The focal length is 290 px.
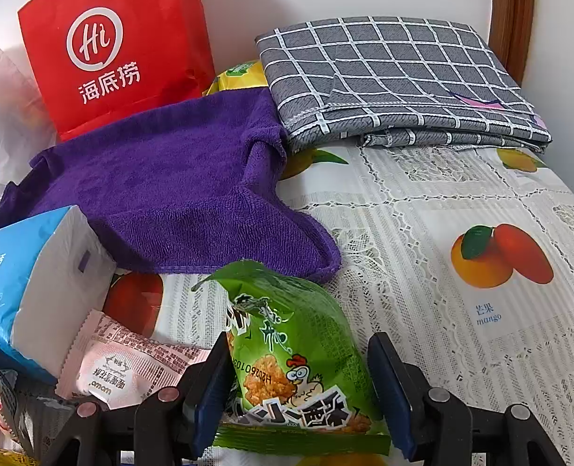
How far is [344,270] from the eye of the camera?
5.76 inches

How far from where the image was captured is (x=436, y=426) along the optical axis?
0.180 ft

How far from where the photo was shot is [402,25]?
0.982 feet

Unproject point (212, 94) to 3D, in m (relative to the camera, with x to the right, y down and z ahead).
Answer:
(-0.084, -0.157, 0.292)

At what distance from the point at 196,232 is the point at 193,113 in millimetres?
209

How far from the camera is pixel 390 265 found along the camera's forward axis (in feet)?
0.477

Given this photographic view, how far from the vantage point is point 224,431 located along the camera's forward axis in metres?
0.086

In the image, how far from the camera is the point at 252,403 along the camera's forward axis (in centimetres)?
7.4

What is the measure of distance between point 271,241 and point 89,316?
112mm

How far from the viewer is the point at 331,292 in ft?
0.449

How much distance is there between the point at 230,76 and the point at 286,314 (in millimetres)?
320

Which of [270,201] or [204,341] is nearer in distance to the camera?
[204,341]

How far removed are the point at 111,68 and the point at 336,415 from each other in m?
0.384

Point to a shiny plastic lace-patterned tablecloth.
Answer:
(508, 344)

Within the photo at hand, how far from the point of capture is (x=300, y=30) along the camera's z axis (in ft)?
1.012

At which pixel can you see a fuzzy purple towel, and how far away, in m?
(176,190), 0.213 m

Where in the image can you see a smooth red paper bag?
(119, 38)

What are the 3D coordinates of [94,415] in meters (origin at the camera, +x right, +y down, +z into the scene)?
(-0.055, 0.048, 0.055)

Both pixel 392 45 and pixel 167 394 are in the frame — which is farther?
pixel 392 45

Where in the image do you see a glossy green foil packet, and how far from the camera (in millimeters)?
[297,368], 73 millimeters

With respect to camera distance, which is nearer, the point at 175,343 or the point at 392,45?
the point at 175,343
